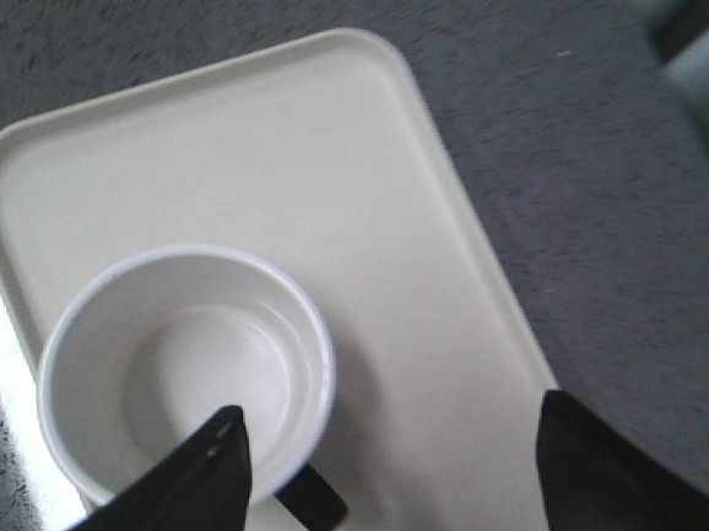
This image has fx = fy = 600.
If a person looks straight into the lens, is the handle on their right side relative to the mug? no
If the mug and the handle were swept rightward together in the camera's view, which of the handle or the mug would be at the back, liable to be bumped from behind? the mug
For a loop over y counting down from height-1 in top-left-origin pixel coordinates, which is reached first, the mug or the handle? the handle
